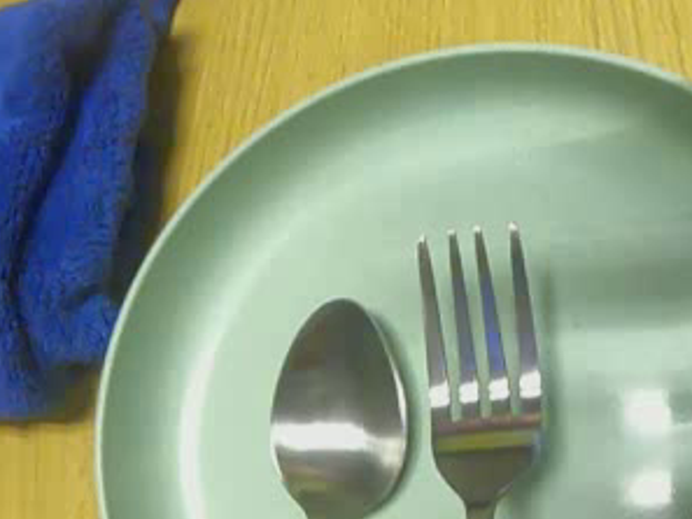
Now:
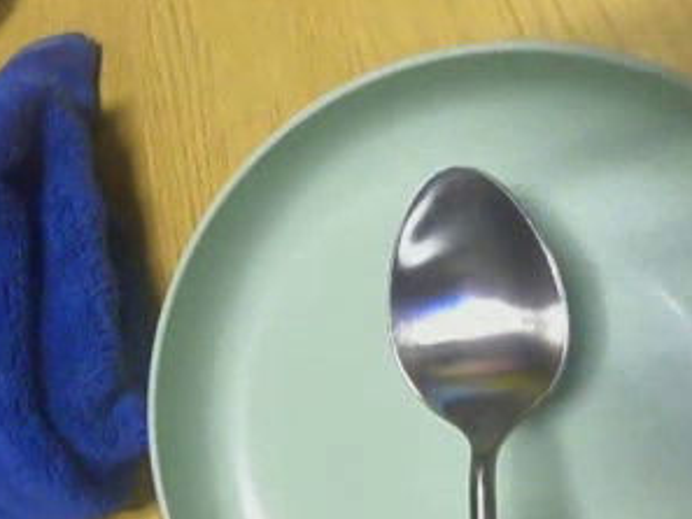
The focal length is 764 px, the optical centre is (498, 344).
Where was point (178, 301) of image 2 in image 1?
[184, 221]
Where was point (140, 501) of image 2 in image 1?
[74, 413]
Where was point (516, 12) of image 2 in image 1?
[601, 41]
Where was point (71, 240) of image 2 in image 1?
[99, 139]
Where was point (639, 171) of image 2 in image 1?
[678, 200]
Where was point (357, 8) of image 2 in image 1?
[452, 2]
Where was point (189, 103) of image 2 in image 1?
[257, 47]
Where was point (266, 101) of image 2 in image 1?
[335, 64]
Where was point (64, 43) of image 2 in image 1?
out of view
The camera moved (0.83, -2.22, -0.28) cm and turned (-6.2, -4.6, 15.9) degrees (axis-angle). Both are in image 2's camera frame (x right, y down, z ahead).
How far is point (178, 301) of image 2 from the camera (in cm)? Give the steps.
In image 1: (184, 221)
Lens distortion: too large to triangulate
Depth ~ 18.8 cm
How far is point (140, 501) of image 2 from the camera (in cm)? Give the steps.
In image 1: (74, 413)
Lens distortion: too large to triangulate
Depth ~ 23.4 cm
